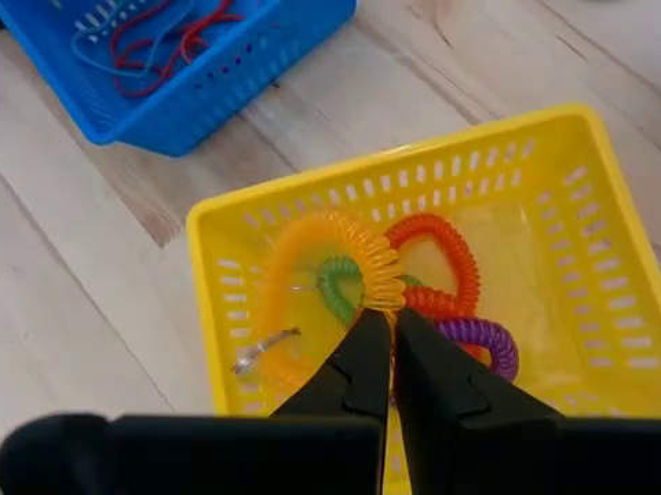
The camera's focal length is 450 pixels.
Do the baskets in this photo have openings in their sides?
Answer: Yes, the sides of the baskets have rows of small openings.
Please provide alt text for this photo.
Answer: A black gripper holds a coiled band over a plastic basket of colourful coils, with a second basket nearby.
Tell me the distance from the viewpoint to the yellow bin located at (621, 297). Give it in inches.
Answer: 6.1 inches or so.
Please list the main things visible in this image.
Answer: Two plastic baskets, coiled bands, thin cords, a black gripper and a wood-look surface.
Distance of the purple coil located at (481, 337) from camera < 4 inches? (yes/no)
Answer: No
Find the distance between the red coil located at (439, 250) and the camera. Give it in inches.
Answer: About 8.0 inches from the camera.
